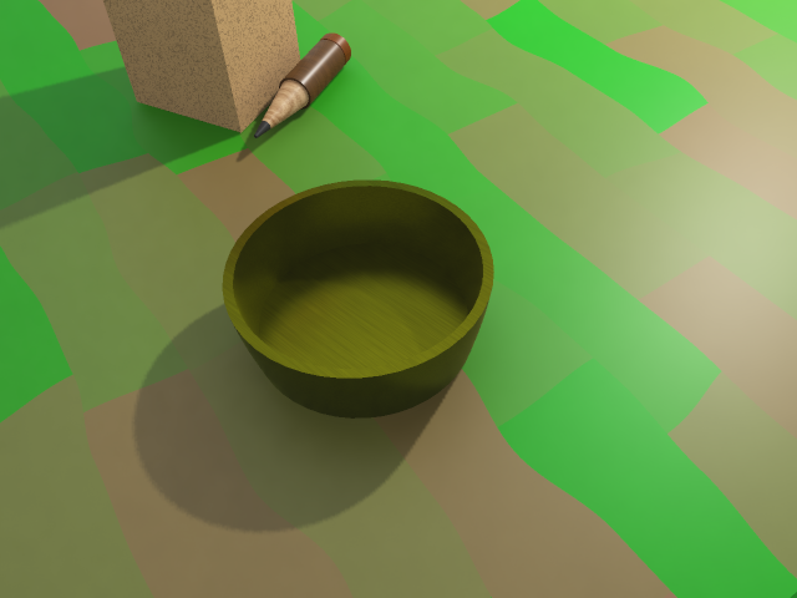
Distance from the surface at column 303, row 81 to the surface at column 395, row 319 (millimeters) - 156 mm
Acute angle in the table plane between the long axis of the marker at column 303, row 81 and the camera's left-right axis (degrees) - 65°
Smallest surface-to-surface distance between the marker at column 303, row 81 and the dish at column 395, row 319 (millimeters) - 78 mm
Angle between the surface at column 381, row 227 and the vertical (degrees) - 11°
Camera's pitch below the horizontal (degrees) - 49°
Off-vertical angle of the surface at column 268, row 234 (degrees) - 8°
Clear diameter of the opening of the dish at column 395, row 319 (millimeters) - 92 mm
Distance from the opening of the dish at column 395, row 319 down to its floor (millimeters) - 28 mm
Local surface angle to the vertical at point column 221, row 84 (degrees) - 0°
